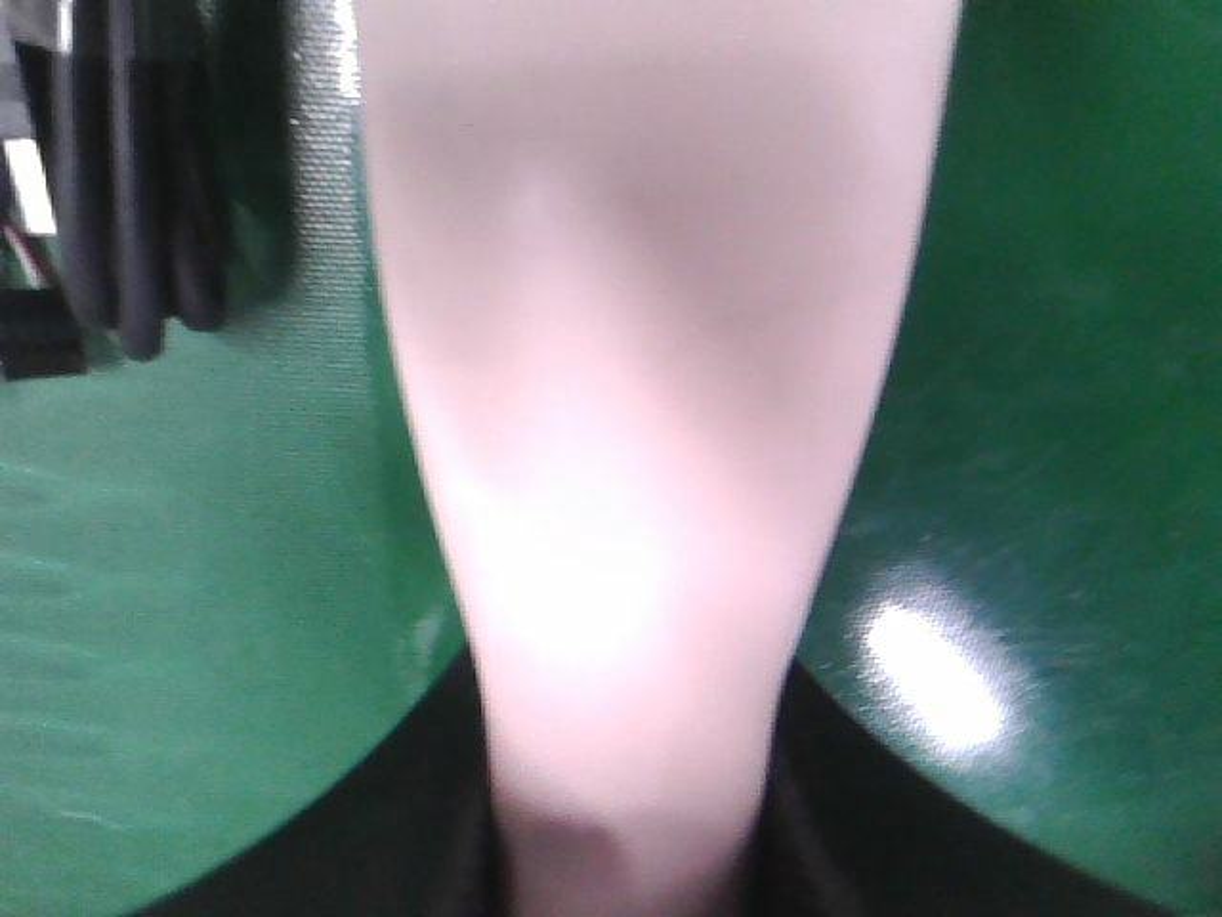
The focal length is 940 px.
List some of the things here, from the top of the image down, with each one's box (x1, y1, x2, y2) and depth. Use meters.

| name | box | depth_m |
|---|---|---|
| black cable | [107, 0, 176, 359] | 0.133 |
| black cable | [50, 0, 118, 329] | 0.127 |
| black cable | [160, 59, 225, 331] | 0.139 |

